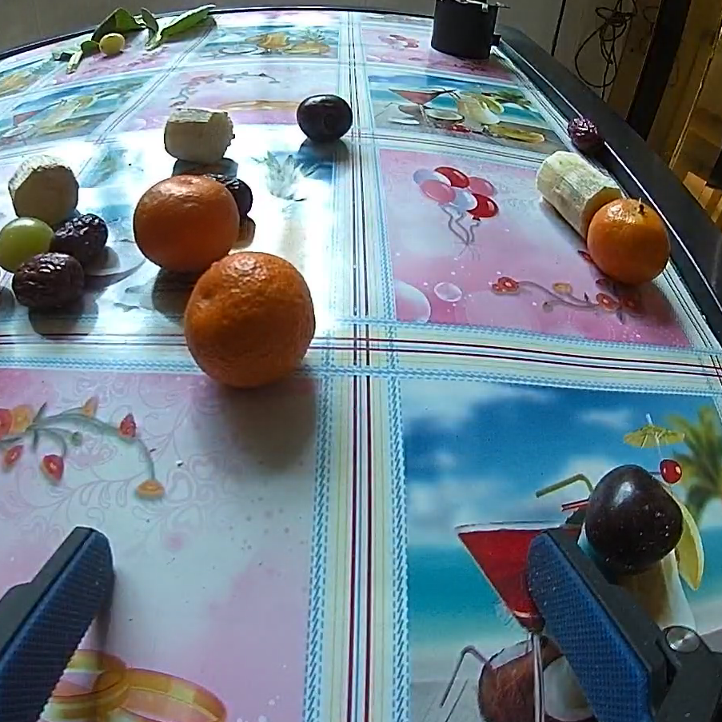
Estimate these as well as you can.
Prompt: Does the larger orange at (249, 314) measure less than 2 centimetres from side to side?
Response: No.

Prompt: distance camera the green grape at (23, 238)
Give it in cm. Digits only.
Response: 16.1

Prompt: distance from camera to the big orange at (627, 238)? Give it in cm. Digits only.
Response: 15.8

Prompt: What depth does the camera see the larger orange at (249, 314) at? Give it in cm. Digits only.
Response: 11.9

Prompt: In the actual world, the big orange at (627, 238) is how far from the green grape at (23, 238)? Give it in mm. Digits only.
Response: 236

